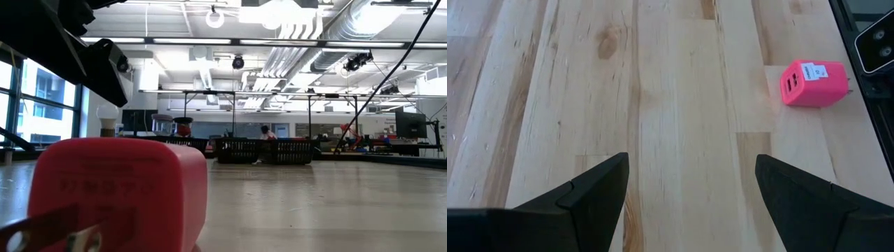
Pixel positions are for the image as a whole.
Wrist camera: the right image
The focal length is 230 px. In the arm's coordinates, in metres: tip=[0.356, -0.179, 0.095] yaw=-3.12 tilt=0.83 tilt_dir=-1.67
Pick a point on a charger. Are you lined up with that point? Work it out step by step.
Charger: at (813, 82)
Going straight down, the gripper lands at: (673, 196)
Error right in the picture ≈ 0.111 m
Error up in the picture ≈ 0.084 m
Picture right, in the arm's axes = (cos(yaw), sin(yaw)) = (cos(-3.12), sin(-3.12)) = (-1.000, -0.022)
Picture up, in the arm's axes = (-sin(yaw), cos(yaw)) = (0.022, -1.000)
Move = error right × picture right + error up × picture up = 0.111 × (-1.000, -0.022) + 0.084 × (0.022, -1.000) = (-0.109, -0.086) m
Goal = tip + move = (0.356, -0.179) + (-0.109, -0.086) = (0.247, -0.265) m
Length of the move = √((-0.109)² + (-0.086)²) = 0.139 m
Lined up (within 0.02 m)? 0.139 ≥ 0.02, so no
